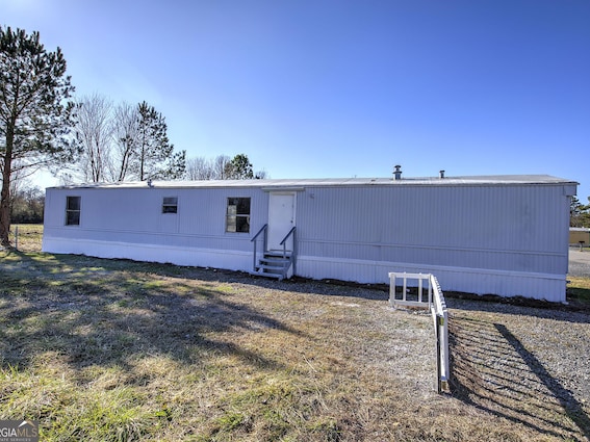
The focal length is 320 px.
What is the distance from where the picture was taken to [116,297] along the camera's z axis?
20.3ft

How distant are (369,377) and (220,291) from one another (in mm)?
4553

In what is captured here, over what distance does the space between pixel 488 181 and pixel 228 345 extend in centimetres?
699

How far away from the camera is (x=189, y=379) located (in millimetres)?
3028

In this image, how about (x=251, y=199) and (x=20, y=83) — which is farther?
(x=20, y=83)

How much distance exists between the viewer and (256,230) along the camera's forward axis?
31.9 feet

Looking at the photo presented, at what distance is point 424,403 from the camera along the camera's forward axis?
8.83ft

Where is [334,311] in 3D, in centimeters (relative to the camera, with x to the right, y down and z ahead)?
(72, 162, 575)

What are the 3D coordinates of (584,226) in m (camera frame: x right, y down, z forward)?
(36.33, 0.66, 39.15)

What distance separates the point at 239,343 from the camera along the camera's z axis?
399 centimetres

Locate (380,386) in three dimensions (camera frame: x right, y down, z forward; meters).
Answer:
(0.80, 1.54, 2.98)

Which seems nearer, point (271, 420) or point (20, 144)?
point (271, 420)

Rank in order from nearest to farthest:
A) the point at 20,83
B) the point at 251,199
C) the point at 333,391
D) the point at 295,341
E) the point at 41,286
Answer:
1. the point at 333,391
2. the point at 295,341
3. the point at 41,286
4. the point at 251,199
5. the point at 20,83

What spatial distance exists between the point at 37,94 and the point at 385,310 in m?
15.8

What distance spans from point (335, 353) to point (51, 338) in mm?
3412

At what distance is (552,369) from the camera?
11.3 feet

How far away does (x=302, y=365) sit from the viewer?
339cm

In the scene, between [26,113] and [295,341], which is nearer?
[295,341]

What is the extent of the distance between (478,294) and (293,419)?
6501 millimetres

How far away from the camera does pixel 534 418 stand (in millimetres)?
2493

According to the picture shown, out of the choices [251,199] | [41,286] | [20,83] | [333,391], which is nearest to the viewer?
[333,391]

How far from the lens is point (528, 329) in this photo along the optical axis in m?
4.92

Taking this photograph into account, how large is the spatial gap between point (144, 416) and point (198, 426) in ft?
1.44
